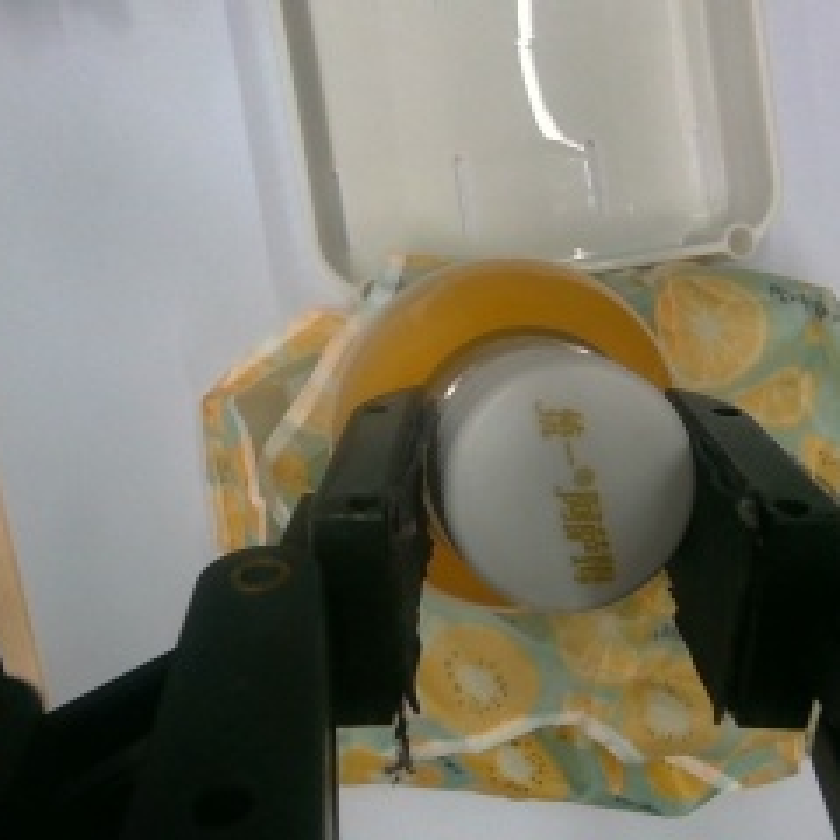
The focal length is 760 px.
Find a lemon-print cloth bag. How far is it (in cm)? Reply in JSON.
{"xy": [568, 708], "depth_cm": 29.5}
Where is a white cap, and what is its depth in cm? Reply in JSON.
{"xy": [565, 498], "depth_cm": 9.0}
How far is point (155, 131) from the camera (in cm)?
31.7
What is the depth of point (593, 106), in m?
0.347
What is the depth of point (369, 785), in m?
0.357
